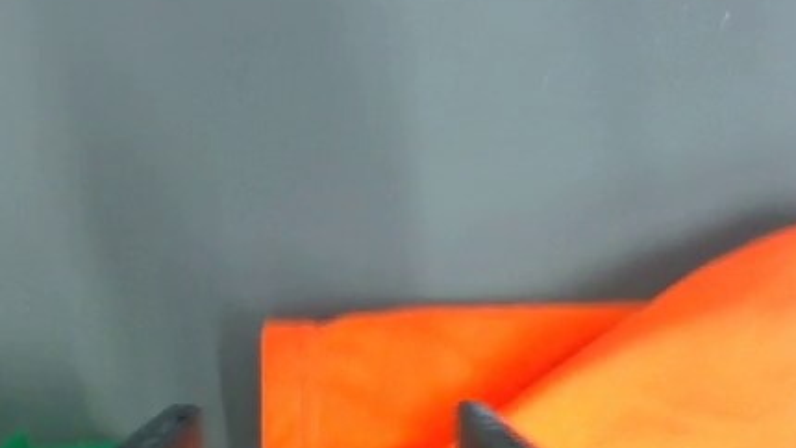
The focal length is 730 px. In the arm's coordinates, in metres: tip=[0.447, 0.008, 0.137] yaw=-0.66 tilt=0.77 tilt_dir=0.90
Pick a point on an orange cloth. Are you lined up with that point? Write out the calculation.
Orange cloth: pixel (732, 406)
Where the gripper would land if it went straight down: (324, 350)
Offset right in the picture ≈ 0.143 m
Offset up in the picture ≈ -0.019 m
Picture right, in the arm's axes = (cos(yaw), sin(yaw)) = (cos(-0.66), sin(-0.66)) = (0.790, -0.613)
Picture up, in the arm's axes = (-sin(yaw), cos(yaw)) = (0.613, 0.790)
Move = offset right × picture right + offset up × picture up = 0.143 × (0.790, -0.613) + (-0.019) × (0.613, 0.790) = (0.101, -0.103) m
Target = tip + move = (0.447, 0.008) + (0.101, -0.103) = (0.548, -0.095) m
Length of the move = √(0.101² + (-0.103)²) = 0.144 m
Lined up (within 0.02 m)? 0.144 ≥ 0.02, so no
